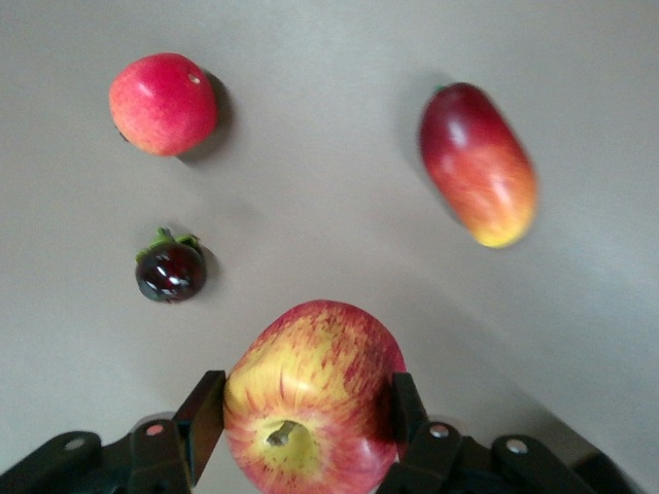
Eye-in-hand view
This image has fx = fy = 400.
Q1. How far does the plain pink-red round fruit near (163, 104) lie from the point of view of this shot?
A1. approximately 0.286 meters

Q2. How far does the spot at pixel (155, 171) lie from the point of view of this shot?
A2. approximately 0.376 meters

Q3. How far does the spot at pixel (98, 210) lie from the point of view of this shot?
A3. approximately 0.400 meters

